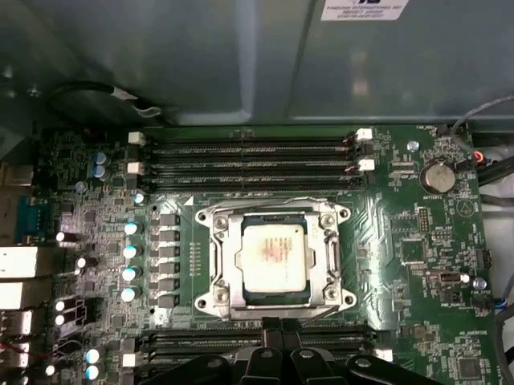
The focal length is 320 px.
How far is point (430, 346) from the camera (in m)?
0.201
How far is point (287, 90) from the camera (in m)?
0.177
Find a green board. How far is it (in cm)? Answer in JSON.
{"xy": [418, 265], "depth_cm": 20.9}
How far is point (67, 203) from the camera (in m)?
0.211
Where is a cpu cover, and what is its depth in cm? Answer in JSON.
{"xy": [225, 265], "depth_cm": 20.1}
